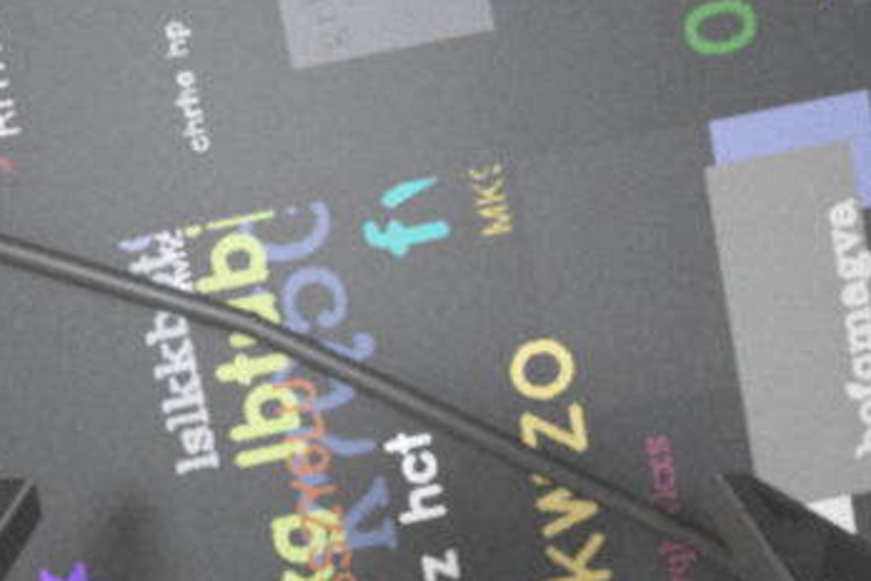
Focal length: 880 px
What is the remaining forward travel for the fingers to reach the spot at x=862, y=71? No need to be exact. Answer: Something like 5cm.
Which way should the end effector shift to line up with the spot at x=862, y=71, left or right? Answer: It's right for the spot at x=862, y=71.
